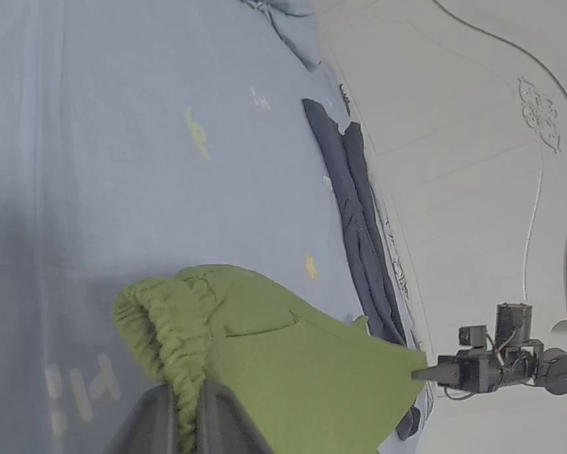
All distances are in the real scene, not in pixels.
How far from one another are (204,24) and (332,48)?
927 millimetres

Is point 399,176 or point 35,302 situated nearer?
point 35,302

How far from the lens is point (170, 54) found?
0.979 feet

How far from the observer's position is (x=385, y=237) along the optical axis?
993 millimetres

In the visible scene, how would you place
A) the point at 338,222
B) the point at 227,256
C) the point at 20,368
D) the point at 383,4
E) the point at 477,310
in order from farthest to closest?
the point at 383,4 → the point at 477,310 → the point at 338,222 → the point at 227,256 → the point at 20,368

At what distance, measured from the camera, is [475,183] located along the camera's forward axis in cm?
95.2

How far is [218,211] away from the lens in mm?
286

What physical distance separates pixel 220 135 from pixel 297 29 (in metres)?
0.59

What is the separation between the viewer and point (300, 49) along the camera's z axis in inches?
30.88

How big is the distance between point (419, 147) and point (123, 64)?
3.203ft

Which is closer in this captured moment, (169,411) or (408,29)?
(169,411)

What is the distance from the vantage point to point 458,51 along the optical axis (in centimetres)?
98.7

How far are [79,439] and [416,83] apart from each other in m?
1.20

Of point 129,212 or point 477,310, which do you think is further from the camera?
point 477,310

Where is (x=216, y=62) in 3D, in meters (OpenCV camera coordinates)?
(-0.074, -0.203, 0.387)

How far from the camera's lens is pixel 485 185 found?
0.94 m

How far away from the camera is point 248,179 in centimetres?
35.6

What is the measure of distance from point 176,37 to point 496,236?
3.124ft

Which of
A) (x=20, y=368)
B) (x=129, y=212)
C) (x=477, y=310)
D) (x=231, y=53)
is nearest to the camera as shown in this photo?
(x=20, y=368)

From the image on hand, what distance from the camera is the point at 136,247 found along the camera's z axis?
0.631 ft

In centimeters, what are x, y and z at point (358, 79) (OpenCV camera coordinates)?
(27.4, -49.8, 114.1)

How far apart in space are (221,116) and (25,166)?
238 millimetres

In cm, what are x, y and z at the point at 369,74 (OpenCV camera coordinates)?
(31.1, -51.1, 112.2)
